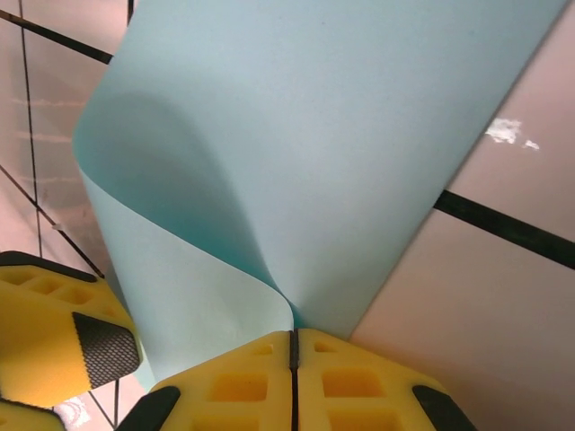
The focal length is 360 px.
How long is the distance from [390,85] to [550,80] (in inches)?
0.99

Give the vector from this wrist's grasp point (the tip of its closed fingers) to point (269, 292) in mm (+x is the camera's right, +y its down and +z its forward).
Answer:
(-7, -15, 2)

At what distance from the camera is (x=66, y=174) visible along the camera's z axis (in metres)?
0.17

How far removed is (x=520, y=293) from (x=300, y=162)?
5.0cm

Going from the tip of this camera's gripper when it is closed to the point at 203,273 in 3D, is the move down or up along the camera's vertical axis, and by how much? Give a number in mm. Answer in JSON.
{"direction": "up", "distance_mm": 18}

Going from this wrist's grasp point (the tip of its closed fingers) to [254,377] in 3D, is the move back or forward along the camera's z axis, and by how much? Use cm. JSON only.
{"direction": "back", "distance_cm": 2.3}

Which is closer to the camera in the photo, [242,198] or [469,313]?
[469,313]

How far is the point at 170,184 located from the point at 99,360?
0.220 ft

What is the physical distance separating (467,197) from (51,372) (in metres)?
0.14

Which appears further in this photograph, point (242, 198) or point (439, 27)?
point (242, 198)

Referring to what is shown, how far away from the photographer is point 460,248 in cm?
6.6

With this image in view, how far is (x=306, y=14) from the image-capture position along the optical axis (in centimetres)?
7.4

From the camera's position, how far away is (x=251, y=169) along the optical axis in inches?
3.63

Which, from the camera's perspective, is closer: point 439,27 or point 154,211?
point 439,27

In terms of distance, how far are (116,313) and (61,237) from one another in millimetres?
100

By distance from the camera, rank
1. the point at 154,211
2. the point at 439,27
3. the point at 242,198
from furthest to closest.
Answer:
the point at 154,211 > the point at 242,198 > the point at 439,27

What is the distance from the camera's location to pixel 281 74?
8.1cm

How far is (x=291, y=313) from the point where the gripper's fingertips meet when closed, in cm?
1.0

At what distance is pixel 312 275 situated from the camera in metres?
0.09

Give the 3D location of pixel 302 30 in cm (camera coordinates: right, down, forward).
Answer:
(0.3, -4.0, 7.5)

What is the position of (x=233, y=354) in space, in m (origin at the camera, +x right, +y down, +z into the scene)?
(-0.012, 0.029, 0.076)

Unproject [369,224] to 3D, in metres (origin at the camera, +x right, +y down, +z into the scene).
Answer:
(0.018, 0.001, 0.076)

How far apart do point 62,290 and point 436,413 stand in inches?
5.10

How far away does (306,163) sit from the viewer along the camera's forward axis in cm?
8.2

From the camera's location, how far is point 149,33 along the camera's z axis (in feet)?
0.35

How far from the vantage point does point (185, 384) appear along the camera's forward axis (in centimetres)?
6.5

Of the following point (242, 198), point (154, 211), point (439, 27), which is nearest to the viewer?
point (439, 27)
